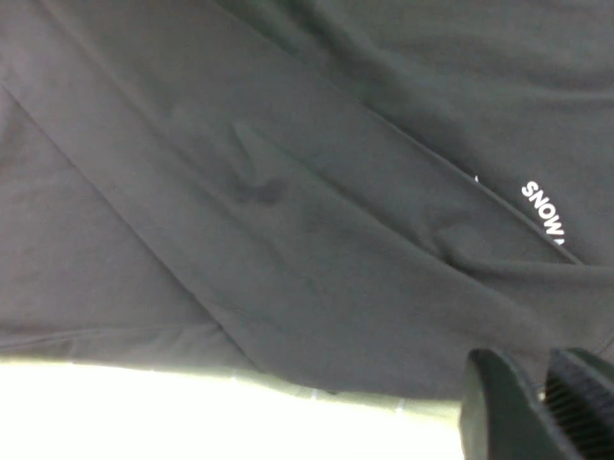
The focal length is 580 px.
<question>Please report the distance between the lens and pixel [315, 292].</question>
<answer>0.351 m</answer>
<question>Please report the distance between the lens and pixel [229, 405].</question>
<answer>0.340 m</answer>
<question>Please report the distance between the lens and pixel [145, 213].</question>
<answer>0.373 m</answer>
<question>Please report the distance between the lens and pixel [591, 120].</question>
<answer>0.374 m</answer>
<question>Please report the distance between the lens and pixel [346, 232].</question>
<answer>0.361 m</answer>
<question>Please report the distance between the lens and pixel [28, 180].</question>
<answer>0.386 m</answer>
